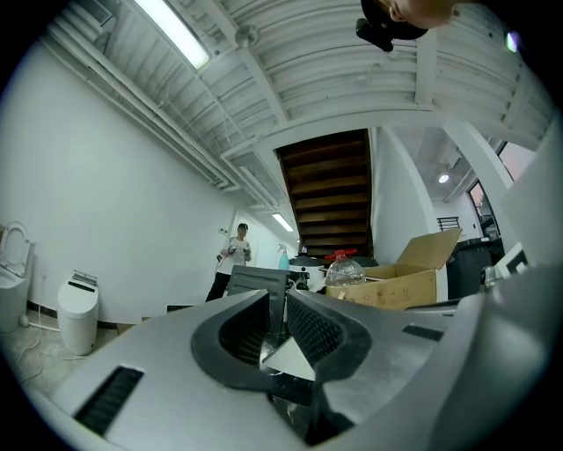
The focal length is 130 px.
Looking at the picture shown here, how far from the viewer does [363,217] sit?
6.440ft

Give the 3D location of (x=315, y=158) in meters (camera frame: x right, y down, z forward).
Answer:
(0.497, -0.973, 1.767)

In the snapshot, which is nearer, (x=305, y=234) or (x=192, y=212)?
(x=192, y=212)

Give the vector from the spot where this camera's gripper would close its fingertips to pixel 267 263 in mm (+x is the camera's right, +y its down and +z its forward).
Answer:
(-403, 1108, 3790)

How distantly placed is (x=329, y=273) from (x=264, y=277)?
17.74 inches

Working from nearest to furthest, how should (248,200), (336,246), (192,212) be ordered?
(192,212) → (336,246) → (248,200)

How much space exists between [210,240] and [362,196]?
2664 millimetres

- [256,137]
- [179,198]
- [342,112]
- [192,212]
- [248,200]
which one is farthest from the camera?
[248,200]

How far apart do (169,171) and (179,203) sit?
20.12 inches

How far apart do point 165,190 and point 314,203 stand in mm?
2311

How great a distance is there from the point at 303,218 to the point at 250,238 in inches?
60.62

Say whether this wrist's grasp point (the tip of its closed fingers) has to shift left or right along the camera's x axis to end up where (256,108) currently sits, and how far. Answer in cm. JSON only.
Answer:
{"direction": "left", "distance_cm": 31.8}

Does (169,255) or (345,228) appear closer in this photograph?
(169,255)

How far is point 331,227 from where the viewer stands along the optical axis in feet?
7.75

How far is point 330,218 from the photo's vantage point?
7.163 ft

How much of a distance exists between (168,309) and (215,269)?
41.15 inches

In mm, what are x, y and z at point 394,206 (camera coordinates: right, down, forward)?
(1282, -212, 1224)

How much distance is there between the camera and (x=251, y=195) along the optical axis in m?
2.82

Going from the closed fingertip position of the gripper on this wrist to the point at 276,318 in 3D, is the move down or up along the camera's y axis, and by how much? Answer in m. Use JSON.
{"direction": "down", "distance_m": 0.551}

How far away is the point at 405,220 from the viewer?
3.252ft

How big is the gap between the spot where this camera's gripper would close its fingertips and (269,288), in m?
0.85

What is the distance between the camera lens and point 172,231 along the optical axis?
5.345 feet

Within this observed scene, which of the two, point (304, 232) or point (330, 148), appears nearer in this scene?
point (330, 148)

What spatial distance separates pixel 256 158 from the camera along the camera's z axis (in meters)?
2.06

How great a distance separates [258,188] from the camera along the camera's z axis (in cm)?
257.7

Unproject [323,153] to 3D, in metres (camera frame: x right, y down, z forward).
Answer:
(0.588, -0.997, 1.670)

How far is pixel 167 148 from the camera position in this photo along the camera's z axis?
1492mm
